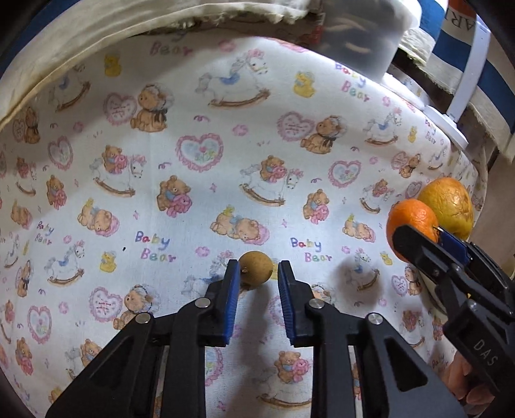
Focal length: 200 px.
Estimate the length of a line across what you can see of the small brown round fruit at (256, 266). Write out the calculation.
Actual span ≈ 2.5 cm
Edges: (255, 250), (259, 286)
Apparent span = sqrt((259 - 255)^2 + (286 - 250)^2) = 36 px
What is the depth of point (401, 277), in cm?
16.6
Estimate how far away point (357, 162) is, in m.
0.166
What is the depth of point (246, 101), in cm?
11.7
